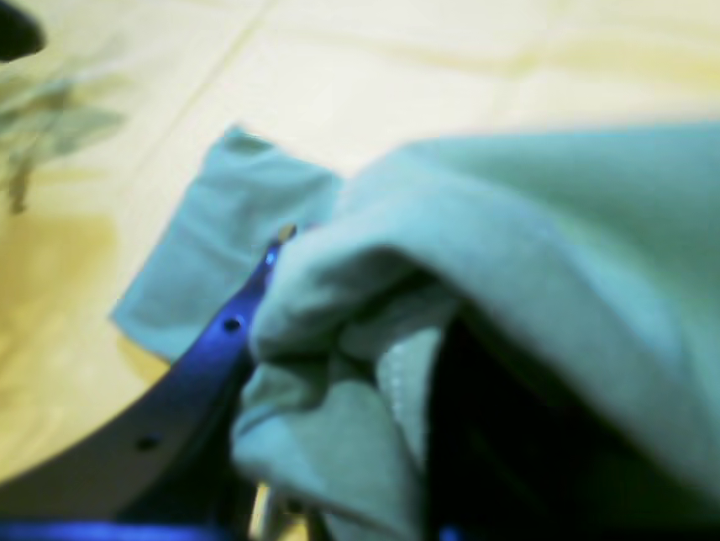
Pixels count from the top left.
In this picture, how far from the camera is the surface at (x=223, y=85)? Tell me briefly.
About 36.9 cm.
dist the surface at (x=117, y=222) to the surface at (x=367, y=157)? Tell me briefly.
The distance is about 19.0 cm.
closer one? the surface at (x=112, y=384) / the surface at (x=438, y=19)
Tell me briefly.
Closer: the surface at (x=112, y=384)
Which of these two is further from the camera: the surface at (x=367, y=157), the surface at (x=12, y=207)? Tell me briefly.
It would be the surface at (x=12, y=207).
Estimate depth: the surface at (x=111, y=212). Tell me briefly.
The surface at (x=111, y=212) sits about 33.7 cm away.
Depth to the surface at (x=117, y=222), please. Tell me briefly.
Estimated at 33.1 cm.
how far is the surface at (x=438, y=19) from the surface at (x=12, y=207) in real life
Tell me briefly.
Just about 37.2 cm.
